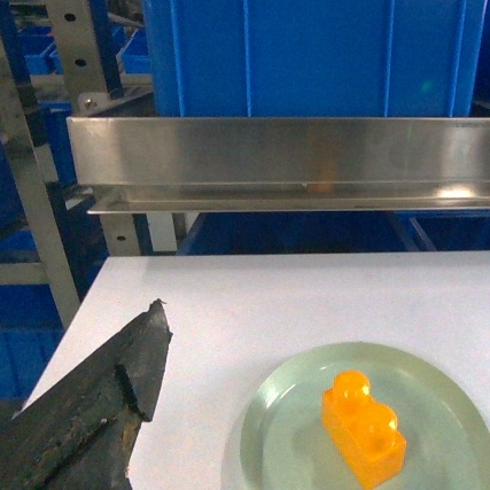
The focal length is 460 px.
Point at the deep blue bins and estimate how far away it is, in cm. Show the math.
Position in the image: (316, 32)
Edge pixels: (146, 28), (481, 28)
Apparent span = 481 − 146 = 335 px
True span ≈ 31.3 cm
Depth = focal length × true span ÷ apparent span = 460 × 31.3 ÷ 335 = 43.0 cm
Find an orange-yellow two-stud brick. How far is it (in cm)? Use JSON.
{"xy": [364, 427], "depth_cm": 30.3}
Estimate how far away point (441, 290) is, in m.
0.507
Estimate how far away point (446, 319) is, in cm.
46.8
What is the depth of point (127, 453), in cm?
8.5
